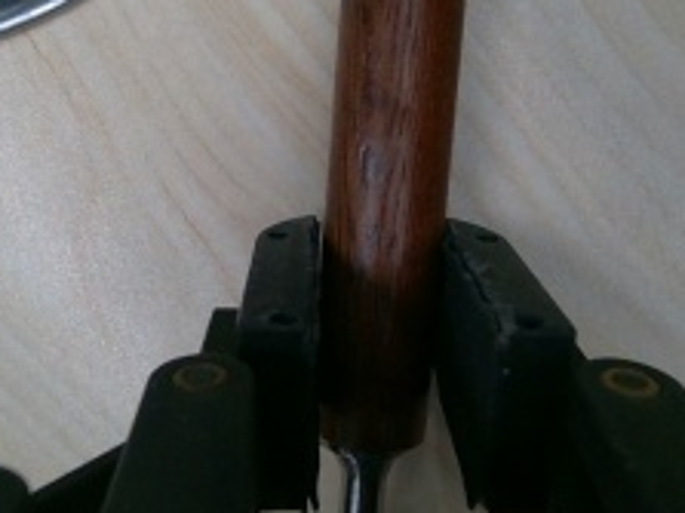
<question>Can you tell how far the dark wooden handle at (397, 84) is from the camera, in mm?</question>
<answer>79 mm.</answer>
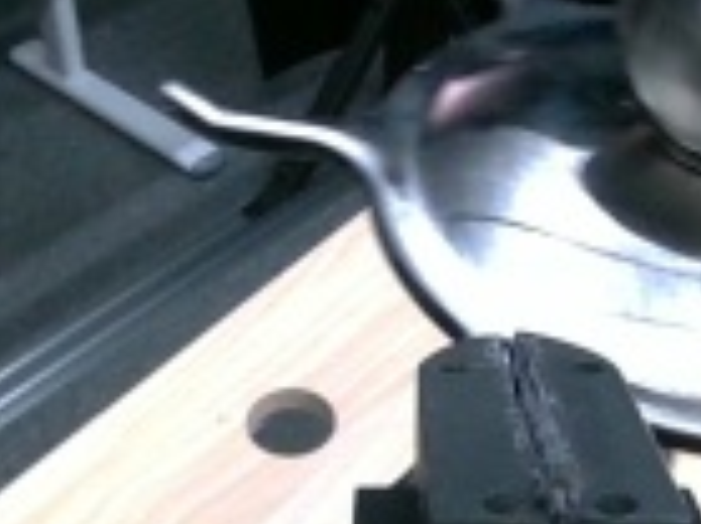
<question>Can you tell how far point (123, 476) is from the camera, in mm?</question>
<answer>586 mm.</answer>
